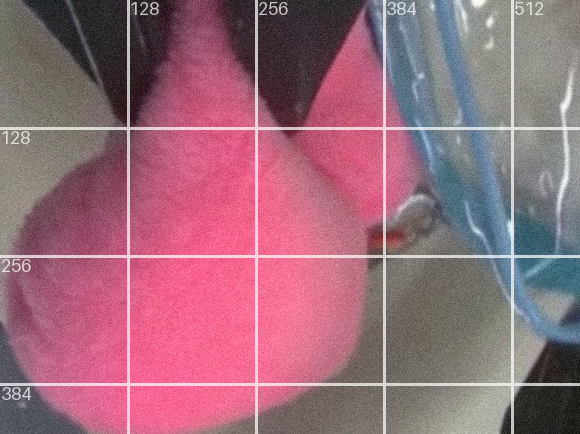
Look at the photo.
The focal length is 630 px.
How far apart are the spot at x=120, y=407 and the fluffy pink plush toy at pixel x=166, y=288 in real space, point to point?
approx. 1.9 cm
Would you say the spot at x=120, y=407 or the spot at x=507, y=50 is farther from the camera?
the spot at x=507, y=50
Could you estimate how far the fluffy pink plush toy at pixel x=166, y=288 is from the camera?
approx. 7.4 cm
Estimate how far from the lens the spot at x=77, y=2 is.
approx. 5.9 cm
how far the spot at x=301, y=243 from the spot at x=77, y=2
approx. 3.8 cm
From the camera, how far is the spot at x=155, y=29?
approx. 6.2 cm
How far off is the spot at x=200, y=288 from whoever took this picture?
approx. 7.5 cm
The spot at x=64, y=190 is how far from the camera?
approx. 8.0 cm
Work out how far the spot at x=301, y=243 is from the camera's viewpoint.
approx. 7.8 cm
